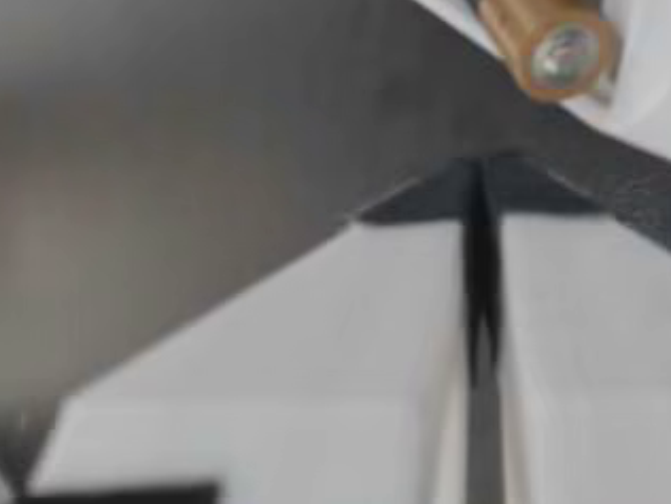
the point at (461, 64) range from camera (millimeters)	247
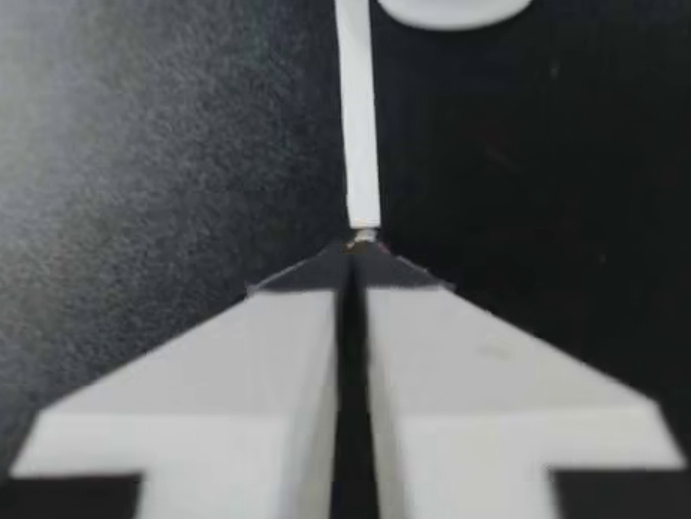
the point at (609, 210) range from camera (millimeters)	270
